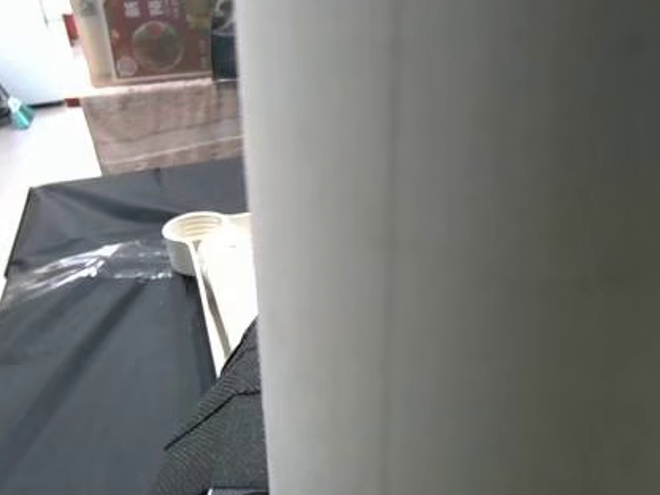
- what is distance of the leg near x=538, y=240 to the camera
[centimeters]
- Roughly 4.2 centimeters
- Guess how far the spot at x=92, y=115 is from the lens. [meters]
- Roughly 1.175 meters
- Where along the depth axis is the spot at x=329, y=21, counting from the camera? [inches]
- Roughly 1.6 inches
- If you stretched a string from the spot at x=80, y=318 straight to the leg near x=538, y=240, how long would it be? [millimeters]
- Roughly 524 millimeters
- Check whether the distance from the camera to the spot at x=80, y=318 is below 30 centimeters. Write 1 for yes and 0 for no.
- 0
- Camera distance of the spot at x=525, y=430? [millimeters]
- Roughly 48 millimeters
